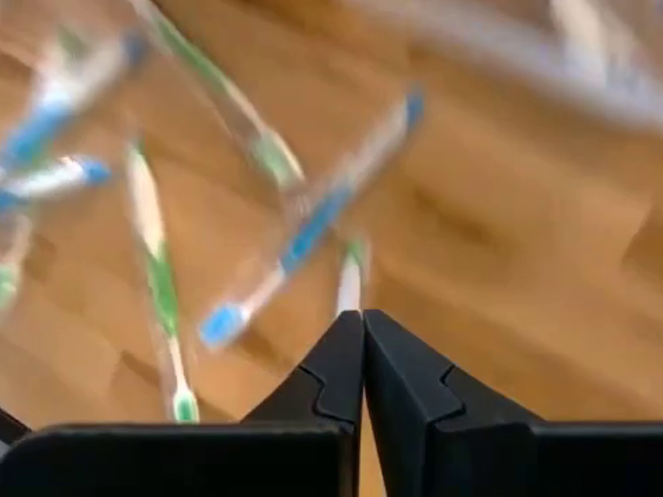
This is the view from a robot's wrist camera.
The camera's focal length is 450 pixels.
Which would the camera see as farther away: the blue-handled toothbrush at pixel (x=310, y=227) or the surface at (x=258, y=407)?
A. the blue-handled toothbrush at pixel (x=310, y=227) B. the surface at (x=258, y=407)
A. the blue-handled toothbrush at pixel (x=310, y=227)

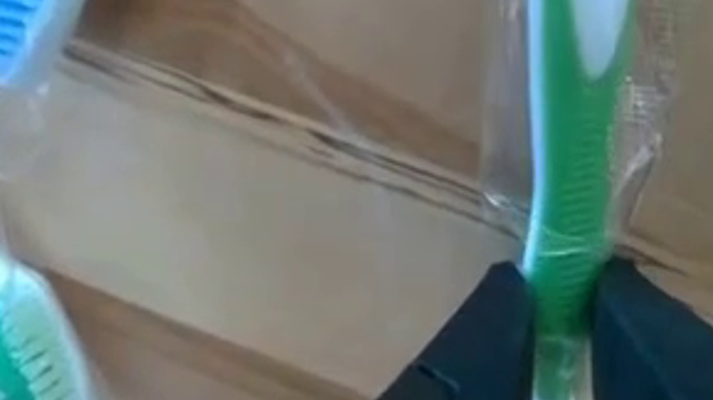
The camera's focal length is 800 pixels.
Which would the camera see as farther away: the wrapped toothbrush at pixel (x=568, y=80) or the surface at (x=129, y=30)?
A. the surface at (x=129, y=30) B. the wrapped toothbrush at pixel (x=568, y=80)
A. the surface at (x=129, y=30)

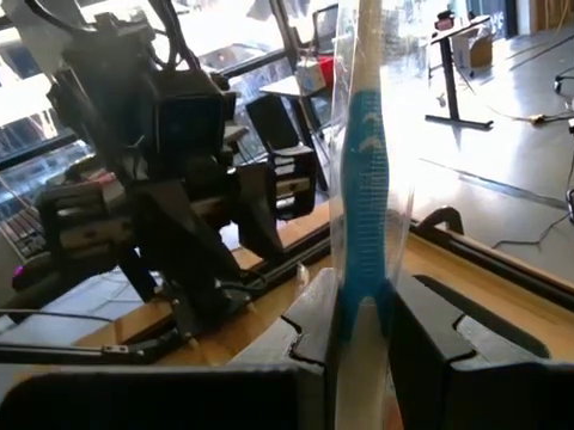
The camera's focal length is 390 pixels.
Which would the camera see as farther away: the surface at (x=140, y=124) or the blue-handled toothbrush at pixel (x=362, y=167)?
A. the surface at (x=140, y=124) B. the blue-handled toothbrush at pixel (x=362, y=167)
A. the surface at (x=140, y=124)

